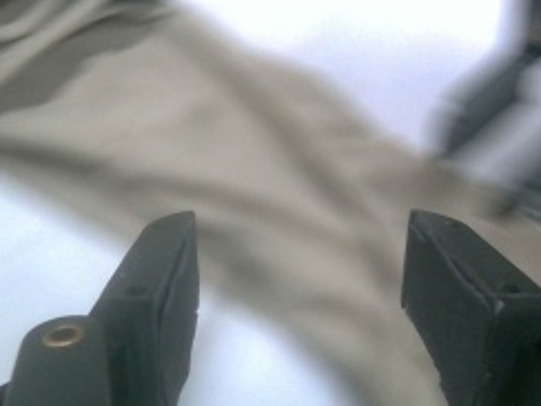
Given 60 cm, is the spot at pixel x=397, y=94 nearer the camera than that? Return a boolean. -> true
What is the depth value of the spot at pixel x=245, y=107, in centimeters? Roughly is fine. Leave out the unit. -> 20
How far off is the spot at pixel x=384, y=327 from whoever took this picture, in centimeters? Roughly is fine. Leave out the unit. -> 17
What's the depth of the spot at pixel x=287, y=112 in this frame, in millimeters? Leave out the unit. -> 210
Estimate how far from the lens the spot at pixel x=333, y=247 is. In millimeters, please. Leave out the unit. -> 179
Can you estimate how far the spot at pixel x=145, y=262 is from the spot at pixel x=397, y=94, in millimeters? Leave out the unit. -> 207
